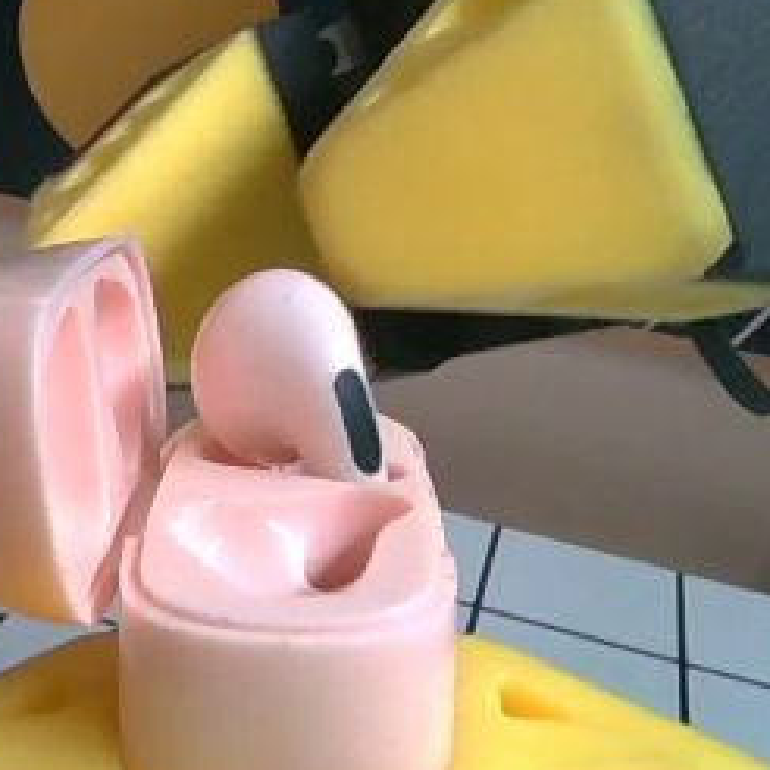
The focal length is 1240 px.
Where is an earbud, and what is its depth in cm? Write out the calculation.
Pixel: (277, 364)
Edges: (254, 277), (298, 460)
Apparent size = √((298 − 254)² + (460 − 277)²) = 188 px
Real size ≈ 1.3 cm
Depth = focal length × real size ÷ apparent size = 1240 × 1.3 ÷ 188 = 8.6 cm
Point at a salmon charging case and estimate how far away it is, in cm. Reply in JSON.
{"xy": [201, 539], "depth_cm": 7.8}
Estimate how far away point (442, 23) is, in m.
0.130
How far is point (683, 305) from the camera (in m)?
0.135
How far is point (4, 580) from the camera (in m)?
0.073
